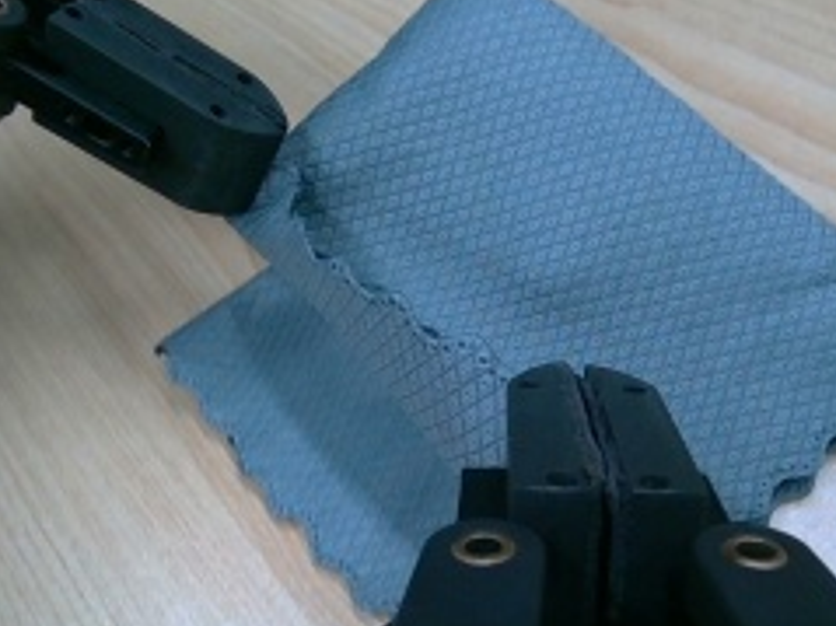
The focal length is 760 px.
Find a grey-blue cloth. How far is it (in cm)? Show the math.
Position in the image: (512, 222)
Opposite edges: (316, 543), (720, 140)
Apparent size = √((720 - 316)² + (543 - 140)²) = 571 px
Actual size ≈ 10.7 cm
Distance from the camera = focal length · actual size / apparent size = 760 · 10.7 / 571 = 14.2 cm
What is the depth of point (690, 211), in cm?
13.4
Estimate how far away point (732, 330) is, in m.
0.13
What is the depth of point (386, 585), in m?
0.13
